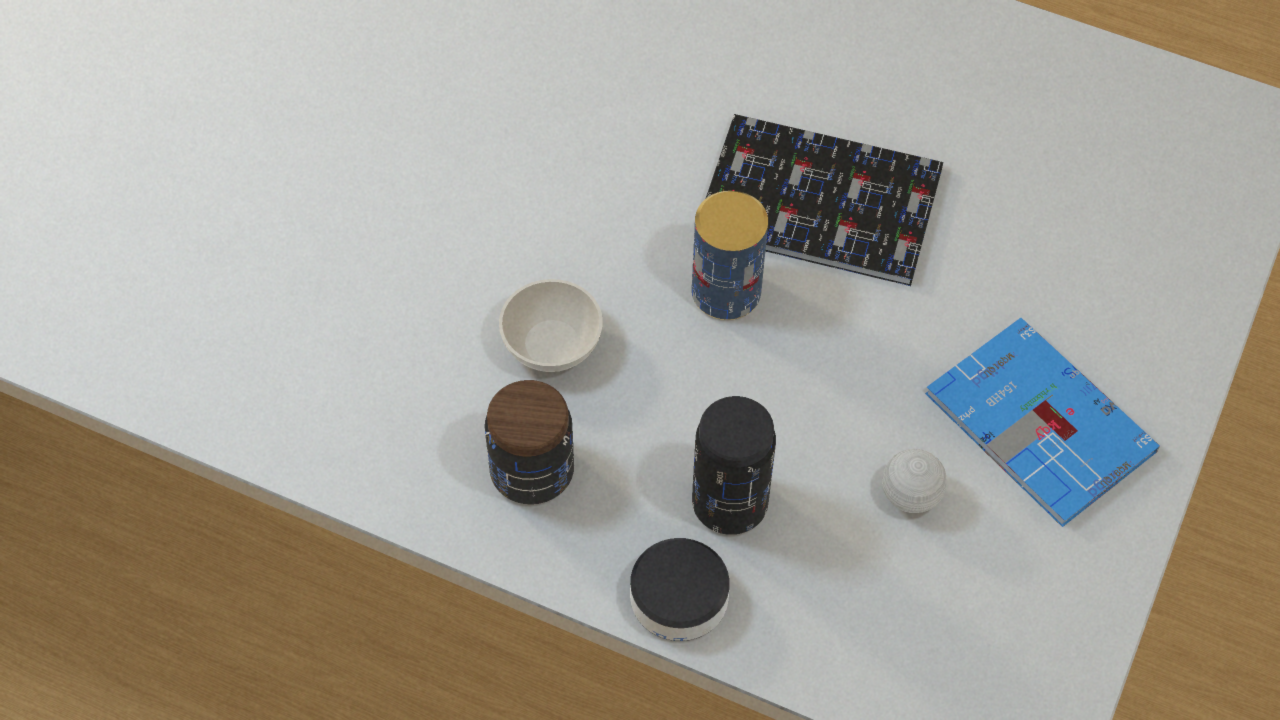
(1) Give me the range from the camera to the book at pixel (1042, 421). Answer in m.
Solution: 1.9
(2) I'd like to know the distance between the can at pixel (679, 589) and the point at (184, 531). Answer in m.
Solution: 1.0
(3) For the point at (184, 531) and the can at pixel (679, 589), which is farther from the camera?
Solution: point at (184, 531)
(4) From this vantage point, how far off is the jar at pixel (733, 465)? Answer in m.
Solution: 1.7
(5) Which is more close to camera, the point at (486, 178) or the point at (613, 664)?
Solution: point at (486, 178)
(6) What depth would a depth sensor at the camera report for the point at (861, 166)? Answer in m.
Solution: 2.0
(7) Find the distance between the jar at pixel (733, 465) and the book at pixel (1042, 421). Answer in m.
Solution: 0.3
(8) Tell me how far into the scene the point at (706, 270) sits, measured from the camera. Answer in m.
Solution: 1.9
